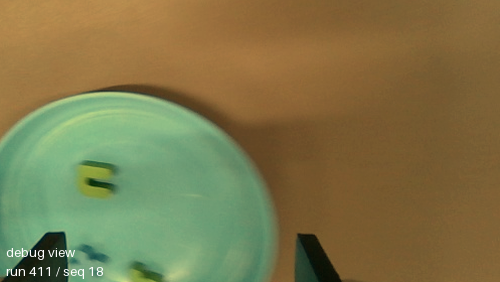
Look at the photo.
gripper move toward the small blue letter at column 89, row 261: left: 76 mm / down: 62 mm / forward: 119 mm
